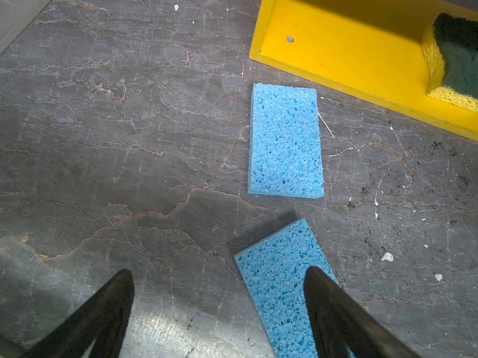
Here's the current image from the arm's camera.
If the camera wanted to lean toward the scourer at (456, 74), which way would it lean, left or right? right
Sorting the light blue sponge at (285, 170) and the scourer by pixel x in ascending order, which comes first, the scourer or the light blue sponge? the light blue sponge
